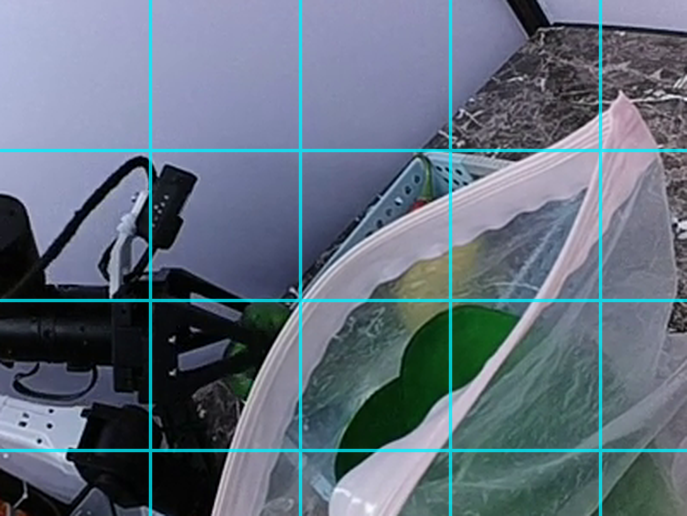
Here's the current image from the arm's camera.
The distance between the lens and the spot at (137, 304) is 14.1 inches.
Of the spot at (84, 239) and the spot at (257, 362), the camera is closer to the spot at (257, 362).
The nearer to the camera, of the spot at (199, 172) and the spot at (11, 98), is the spot at (11, 98).
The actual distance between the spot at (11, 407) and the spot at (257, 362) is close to 12.6 inches.
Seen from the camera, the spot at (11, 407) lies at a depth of 19.8 inches.
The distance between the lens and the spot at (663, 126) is 19.6 inches.
